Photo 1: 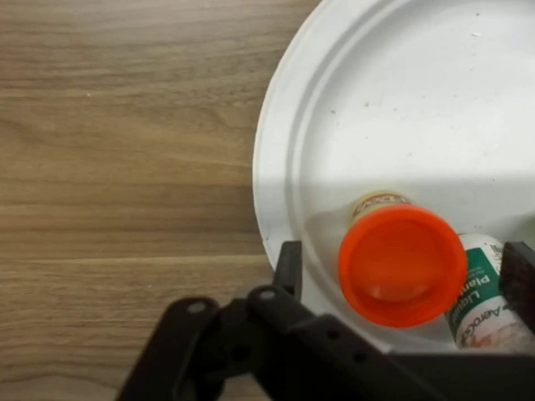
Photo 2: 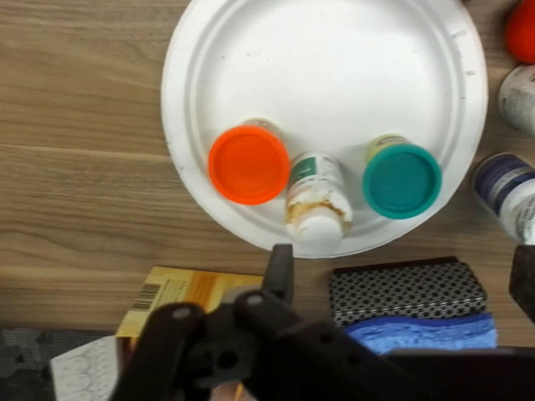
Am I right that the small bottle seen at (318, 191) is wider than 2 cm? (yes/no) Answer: yes
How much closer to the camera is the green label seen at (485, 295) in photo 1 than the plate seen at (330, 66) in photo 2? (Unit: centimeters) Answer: 12.4 cm
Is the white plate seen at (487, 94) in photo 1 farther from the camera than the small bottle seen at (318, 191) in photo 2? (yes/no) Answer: no
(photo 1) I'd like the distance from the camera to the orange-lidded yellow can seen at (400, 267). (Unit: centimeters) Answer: 16.3 cm
